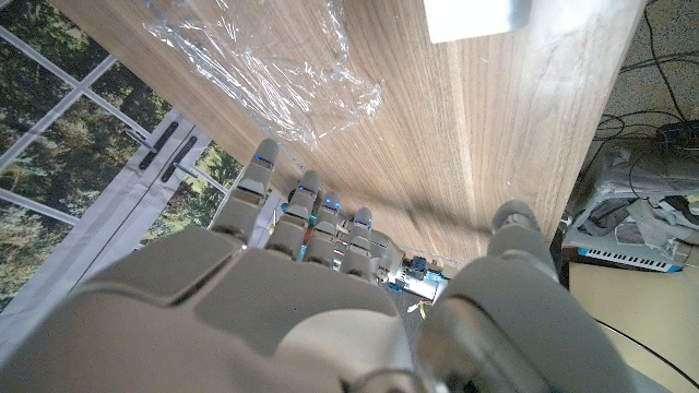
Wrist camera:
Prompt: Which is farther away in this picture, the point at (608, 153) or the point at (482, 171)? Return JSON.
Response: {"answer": "point at (608, 153)"}

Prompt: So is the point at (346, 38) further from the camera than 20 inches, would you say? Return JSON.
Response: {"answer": false}

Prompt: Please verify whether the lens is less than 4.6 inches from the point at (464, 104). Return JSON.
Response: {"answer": false}

